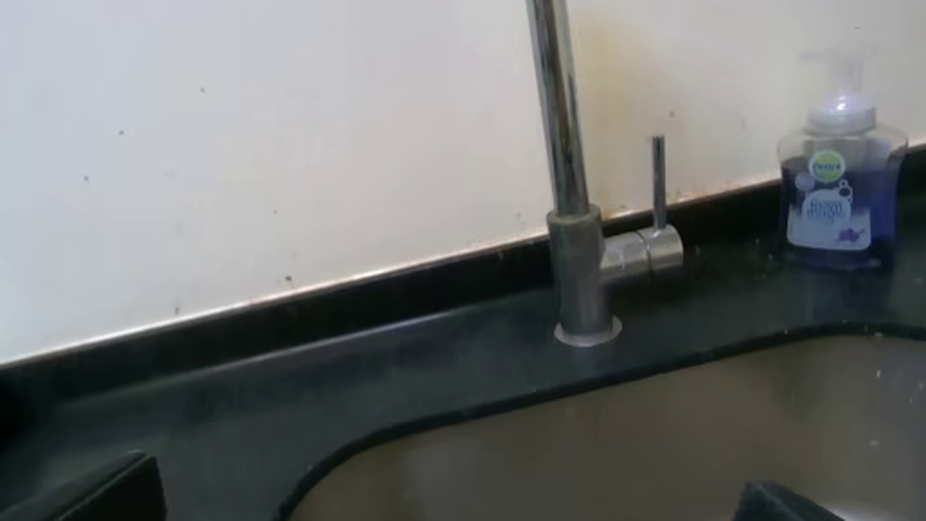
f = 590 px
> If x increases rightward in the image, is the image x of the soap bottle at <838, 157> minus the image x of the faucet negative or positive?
positive
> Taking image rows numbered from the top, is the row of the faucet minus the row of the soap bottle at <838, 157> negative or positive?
positive
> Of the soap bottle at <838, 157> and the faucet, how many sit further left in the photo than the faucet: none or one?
none
